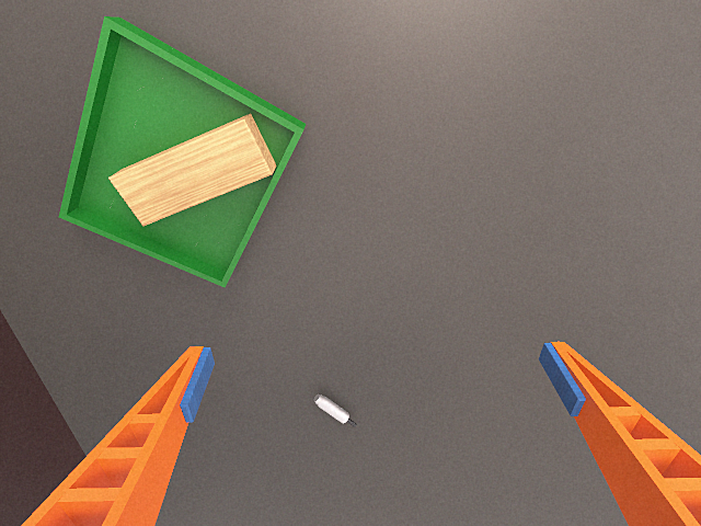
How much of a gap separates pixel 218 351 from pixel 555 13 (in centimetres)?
30.1

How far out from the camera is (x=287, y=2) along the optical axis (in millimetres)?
195

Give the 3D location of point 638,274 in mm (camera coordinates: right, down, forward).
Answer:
(202, 8, 280)

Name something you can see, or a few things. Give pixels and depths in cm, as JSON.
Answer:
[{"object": "plug", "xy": [333, 410], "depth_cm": 33.1}, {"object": "block", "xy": [195, 171], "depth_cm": 21.4}, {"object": "tray", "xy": [151, 123], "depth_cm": 21.9}]

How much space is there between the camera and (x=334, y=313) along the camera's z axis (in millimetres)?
291

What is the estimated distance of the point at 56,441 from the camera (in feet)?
2.649

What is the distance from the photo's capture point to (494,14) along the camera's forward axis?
0.653 feet

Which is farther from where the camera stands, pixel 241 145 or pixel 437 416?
pixel 437 416

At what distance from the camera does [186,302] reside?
284 mm

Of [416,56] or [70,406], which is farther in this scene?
[70,406]

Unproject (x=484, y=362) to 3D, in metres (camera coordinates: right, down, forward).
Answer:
(0.108, 0.080, 0.319)

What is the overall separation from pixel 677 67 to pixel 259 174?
0.761 ft

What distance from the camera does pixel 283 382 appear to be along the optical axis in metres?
0.326

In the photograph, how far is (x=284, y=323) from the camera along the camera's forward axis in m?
0.295

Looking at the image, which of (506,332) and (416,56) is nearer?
(416,56)

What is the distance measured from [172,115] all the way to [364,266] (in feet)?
0.478

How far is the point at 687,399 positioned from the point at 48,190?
514 millimetres

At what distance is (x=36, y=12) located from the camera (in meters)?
0.194
